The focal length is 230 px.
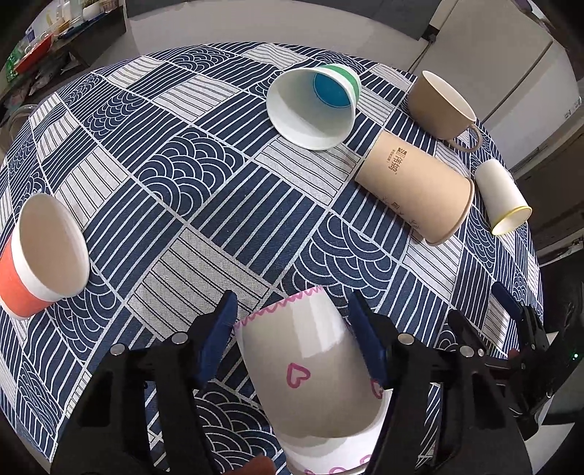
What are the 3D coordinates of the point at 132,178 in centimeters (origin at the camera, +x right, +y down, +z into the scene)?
(-13.2, -5.0, 14.9)

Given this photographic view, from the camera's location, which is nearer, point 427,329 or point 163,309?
point 163,309

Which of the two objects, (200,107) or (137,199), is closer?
(137,199)

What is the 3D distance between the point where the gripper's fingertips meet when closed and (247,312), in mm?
31

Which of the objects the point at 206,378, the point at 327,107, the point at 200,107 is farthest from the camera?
the point at 327,107

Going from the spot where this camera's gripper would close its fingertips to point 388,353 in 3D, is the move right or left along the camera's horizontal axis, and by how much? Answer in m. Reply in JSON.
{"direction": "right", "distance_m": 0.035}

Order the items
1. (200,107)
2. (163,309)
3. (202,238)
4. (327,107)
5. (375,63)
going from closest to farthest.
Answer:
(163,309) < (202,238) < (200,107) < (327,107) < (375,63)

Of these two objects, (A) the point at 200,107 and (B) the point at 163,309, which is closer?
(B) the point at 163,309

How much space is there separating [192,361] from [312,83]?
9.85 inches

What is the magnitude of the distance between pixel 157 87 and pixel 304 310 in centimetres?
28.5

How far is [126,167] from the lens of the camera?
0.494 ft

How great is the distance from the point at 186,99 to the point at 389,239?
24.4cm

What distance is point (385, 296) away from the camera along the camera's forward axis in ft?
0.52

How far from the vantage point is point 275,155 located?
0.18 metres

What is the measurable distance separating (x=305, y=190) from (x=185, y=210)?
0.305 feet

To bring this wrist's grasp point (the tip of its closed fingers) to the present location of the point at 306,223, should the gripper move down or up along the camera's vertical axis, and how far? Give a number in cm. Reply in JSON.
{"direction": "up", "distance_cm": 4.5}

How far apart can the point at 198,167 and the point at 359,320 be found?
15.7 cm

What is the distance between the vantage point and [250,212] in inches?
6.29

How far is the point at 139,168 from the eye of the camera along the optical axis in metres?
0.15

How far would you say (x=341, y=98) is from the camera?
20.2 cm

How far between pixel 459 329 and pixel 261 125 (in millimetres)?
252

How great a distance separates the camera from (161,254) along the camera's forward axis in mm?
137

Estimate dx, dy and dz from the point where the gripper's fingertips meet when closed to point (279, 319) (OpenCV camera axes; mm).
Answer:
(-5, -1, -40)

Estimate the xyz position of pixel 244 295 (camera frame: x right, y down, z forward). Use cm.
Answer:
(-3.1, 3.7, 14.0)

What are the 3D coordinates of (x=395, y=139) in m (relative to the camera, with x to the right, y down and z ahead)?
(0.078, -0.074, 0.145)

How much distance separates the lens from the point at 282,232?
160 millimetres

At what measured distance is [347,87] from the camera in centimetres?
13.2
